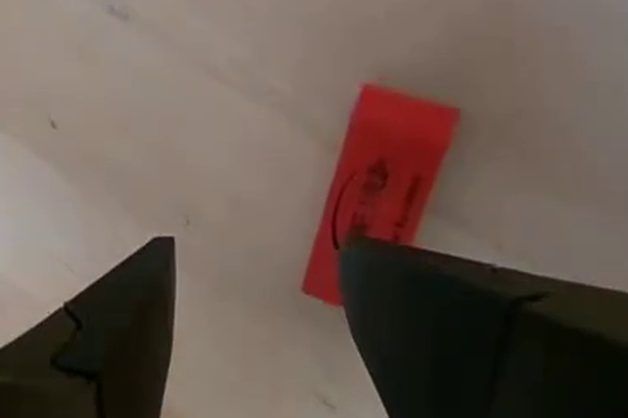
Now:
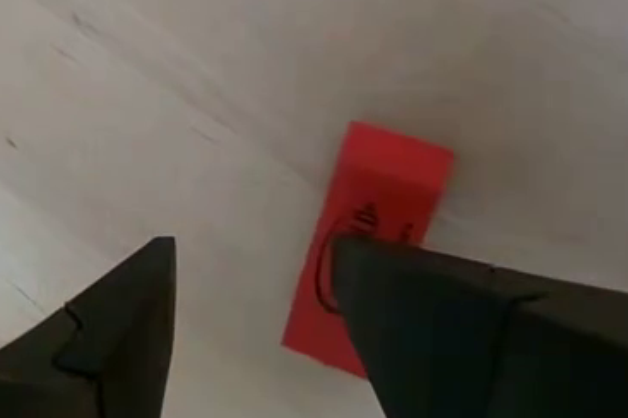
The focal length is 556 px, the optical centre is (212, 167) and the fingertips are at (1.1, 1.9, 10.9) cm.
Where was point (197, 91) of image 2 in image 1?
[222, 67]
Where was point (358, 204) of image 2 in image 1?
[370, 160]
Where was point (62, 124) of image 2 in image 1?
[101, 106]
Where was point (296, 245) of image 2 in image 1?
[311, 202]
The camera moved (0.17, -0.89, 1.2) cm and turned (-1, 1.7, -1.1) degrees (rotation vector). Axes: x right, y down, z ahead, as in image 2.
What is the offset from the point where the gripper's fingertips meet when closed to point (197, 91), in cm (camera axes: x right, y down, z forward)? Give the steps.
Same point in image 1: (222, 67)
Lens distortion: small
Corrected for the turn = (222, 67) rotated by (1, -1.7, 1.1) degrees = (208, 57)
Disparity in y = 57 - 91 = -34 px
Pixels from centre = 57 - 167 = -110 px
Depth = (focal length * move down - pixels from centre * move ahead) / disparity = (556 * (-0.89) - (-110) * 1.2) / (-34) = (-494.84 - (-132)) / (-34) = -362.84 / (-34) = 10.7 cm
Right of the camera = (x - centre x) * depth / focal length = (197 - 212) * 10.7 / 556 = -0.3 cm
Down from the camera = (y - centre y) * depth / focal length = (91 - 167) * 10.7 / 556 = -1.5 cm
Offset = (right, down, depth) - fingertips = (-0.3, -1.5, 10.7) - (1.1, 1.9, 10.9) = (-1.4, -3.4, -0.2) cm
Between the fingers? no
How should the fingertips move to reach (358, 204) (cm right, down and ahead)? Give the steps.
Same point in image 1: (370, 160)
Lens distortion: small
Corrected for the turn = (370, 160) rotated by (1, -1.7, 1.1) degrees = (353, 153)
Disparity in y = 153 - 204 = -51 px
Pixels from centre = 153 - 167 = -14 px
Depth = (focal length * move down - pixels from centre * move ahead) / disparity = (556 * (-0.89) - (-14) * 1.2) / (-51) = (-494.84 - (-16.8)) / (-51) = -478.04 / (-51) = 9.4 cm
Right of the camera = (x - centre x) * depth / focal length = (358 - 212) * 9.4 / 556 = 2.5 cm
Down from the camera = (y - centre y) * depth / focal length = (204 - 167) * 9.4 / 556 = 0.6 cm
Offset = (right, down, depth) - fingertips = (2.5, 0.6, 9.4) - (1.1, 1.9, 10.9) = (1.4, -1.3, -1.5) cm
Between the fingers? maybe
